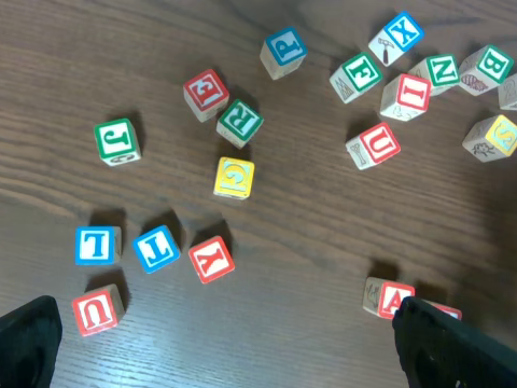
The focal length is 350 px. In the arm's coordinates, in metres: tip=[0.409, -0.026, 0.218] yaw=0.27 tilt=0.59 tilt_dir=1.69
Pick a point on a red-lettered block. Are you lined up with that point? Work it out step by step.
Red-lettered block: at (211, 258)
Going straight down, the gripper lands at: (199, 264)
Error right in the image ≈ 0.011 m
Error up in the image ≈ 0.005 m
Image right, in the arm's axes = (cos(yaw), sin(yaw)) = (cos(0.27), sin(0.27)) = (0.964, 0.267)
Image up, in the arm's axes = (-sin(yaw), cos(yaw)) = (-0.267, 0.964)
Move = error right · image right + error up · image up = 0.011 · (0.964, 0.267) + 0.005 · (-0.267, 0.964) = (0.009, 0.008) m
New position = tip + move = (0.409, -0.026) + (0.009, 0.008) = (0.418, -0.018) m
Distance to move = √(0.009² + 0.008²) = 0.012 m
Lined up (within 0.02 m)? 0.012 < 0.02, so yes
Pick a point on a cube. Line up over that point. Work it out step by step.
Cube: at (357, 75)
Going straight down, the gripper lands at: (199, 264)
Error right in the image ≈ 0.136 m
Error up in the image ≈ 0.167 m
Image right, in the arm's axes = (cos(yaw), sin(yaw)) = (cos(0.27), sin(0.27)) = (0.964, 0.267)
Image up, in the arm's axes = (-sin(yaw), cos(yaw)) = (-0.267, 0.964)
Move = error right · image right + error up · image up = 0.136 · (0.964, 0.267) + 0.167 · (-0.267, 0.964) = (0.087, 0.197) m
New position = tip + move = (0.409, -0.026) + (0.087, 0.197) = (0.496, 0.171) m
Distance to move = √(0.087² + 0.197²) = 0.215 m
Lined up before the move (within 0.02 m)? 0.215 ≥ 0.02, so no
